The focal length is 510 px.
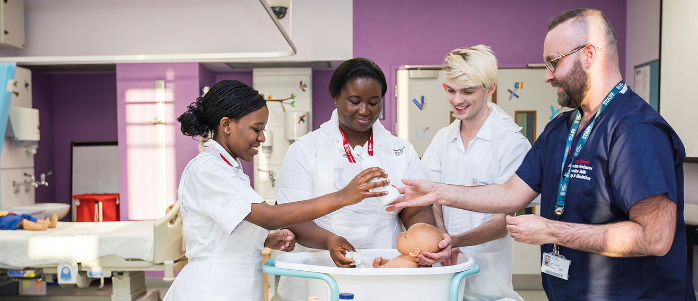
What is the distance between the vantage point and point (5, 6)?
4.54 metres

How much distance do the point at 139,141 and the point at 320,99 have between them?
1.92 meters

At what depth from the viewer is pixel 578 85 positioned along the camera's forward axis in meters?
1.43

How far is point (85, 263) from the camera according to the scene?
11.7 feet

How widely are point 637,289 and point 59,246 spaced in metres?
3.57

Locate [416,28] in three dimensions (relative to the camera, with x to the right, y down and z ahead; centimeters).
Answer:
(62, -111, 466)

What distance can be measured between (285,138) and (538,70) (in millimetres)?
2440

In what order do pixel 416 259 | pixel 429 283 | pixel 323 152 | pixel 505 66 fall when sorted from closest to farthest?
pixel 429 283 < pixel 416 259 < pixel 323 152 < pixel 505 66

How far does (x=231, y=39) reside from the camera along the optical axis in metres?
4.80

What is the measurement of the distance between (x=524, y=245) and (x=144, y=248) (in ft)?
10.4

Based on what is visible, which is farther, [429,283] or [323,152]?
[323,152]

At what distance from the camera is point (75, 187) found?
19.8ft

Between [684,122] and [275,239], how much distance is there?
3.09 metres

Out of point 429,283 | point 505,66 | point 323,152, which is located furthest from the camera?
point 505,66

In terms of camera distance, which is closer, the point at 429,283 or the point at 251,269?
the point at 429,283

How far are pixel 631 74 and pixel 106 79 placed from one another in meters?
5.57

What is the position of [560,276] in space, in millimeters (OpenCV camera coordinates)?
(588, 350, 1426)

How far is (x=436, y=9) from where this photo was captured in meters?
4.65

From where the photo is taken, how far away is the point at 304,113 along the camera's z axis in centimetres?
500

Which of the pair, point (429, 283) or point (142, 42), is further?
point (142, 42)

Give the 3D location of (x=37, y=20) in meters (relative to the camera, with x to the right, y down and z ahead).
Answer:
(-2.96, -1.24, 4.87)

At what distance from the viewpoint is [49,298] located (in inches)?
172

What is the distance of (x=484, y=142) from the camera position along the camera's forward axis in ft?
6.26
